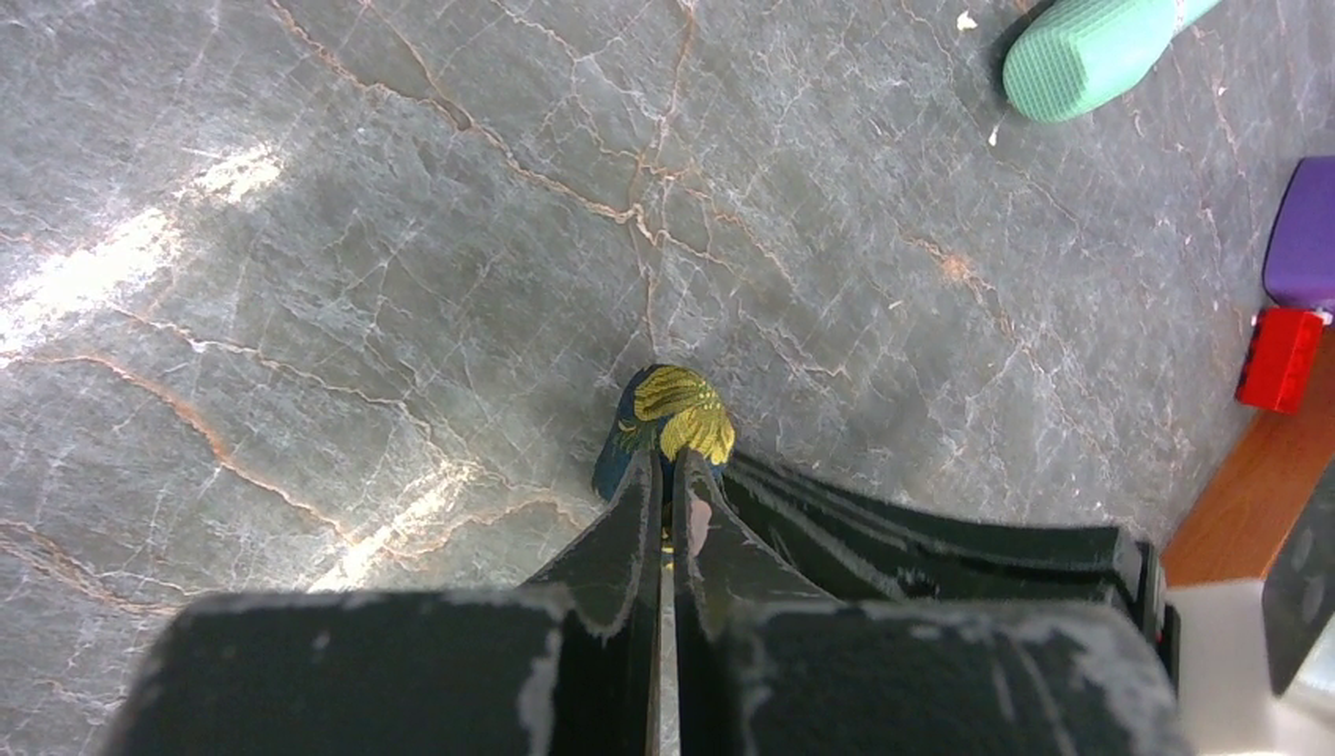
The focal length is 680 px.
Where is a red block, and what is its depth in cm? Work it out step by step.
Pixel: (1286, 337)
Edge pixels: (1265, 408), (1294, 310)
Apparent span = √((1294 − 1265)² + (408 − 310)²) = 102 px
Real span ≈ 6.3 cm
Depth = focal length × real span / apparent span = 680 × 6.3 / 102 = 42.0 cm
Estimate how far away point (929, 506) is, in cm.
31.1
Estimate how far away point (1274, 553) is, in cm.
40.2
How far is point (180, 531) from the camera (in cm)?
17.0
